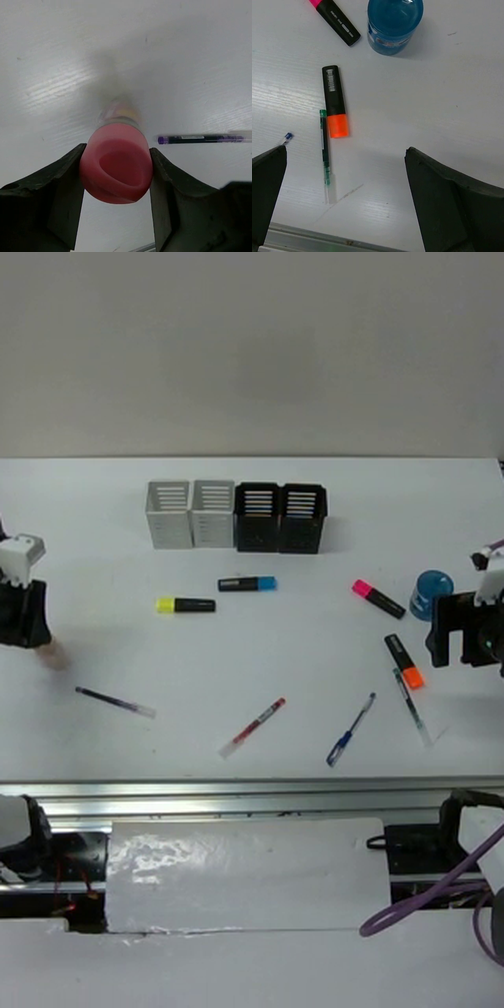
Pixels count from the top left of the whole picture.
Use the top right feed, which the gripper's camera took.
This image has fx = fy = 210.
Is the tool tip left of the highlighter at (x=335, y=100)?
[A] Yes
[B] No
[B] No

